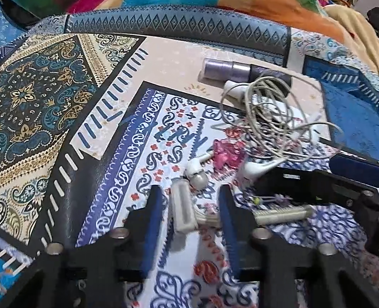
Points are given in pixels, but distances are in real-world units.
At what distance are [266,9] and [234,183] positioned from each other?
27.4 centimetres

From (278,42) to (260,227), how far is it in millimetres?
278

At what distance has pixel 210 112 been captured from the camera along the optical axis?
0.17 m

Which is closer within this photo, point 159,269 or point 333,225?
point 159,269

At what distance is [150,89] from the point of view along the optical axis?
0.567 feet

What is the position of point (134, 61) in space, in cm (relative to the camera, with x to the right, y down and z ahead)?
(-5.2, -8.5, 18.8)

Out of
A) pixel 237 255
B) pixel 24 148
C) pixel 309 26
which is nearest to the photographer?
pixel 237 255

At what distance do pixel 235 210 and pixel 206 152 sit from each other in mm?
61

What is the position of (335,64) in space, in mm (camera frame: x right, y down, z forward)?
(225, -133, 262)

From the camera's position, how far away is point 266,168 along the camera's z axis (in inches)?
5.36

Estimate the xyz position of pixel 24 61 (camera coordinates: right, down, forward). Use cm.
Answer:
(-18.6, -9.9, 17.9)

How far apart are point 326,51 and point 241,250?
32.2cm

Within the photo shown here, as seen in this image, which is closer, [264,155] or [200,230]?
[200,230]

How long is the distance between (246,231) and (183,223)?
1.45 inches

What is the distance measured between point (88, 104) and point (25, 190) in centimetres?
8.2

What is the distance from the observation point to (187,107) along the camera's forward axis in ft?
0.56

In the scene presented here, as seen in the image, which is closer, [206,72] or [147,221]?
[147,221]

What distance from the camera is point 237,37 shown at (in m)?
0.28

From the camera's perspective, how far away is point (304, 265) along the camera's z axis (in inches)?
2.51

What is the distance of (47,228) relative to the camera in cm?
10.8

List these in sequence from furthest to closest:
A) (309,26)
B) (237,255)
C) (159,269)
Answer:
(309,26) → (159,269) → (237,255)

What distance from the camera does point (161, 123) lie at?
0.519ft

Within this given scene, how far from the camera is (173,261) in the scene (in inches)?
4.47
